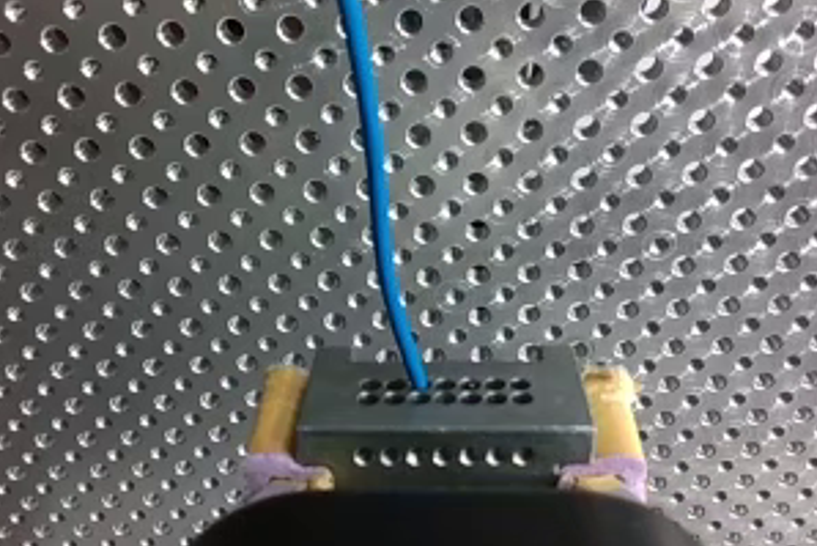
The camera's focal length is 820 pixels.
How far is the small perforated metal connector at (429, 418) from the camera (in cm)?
11.5
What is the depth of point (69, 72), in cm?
28.4
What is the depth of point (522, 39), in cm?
27.6
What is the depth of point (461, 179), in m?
0.303
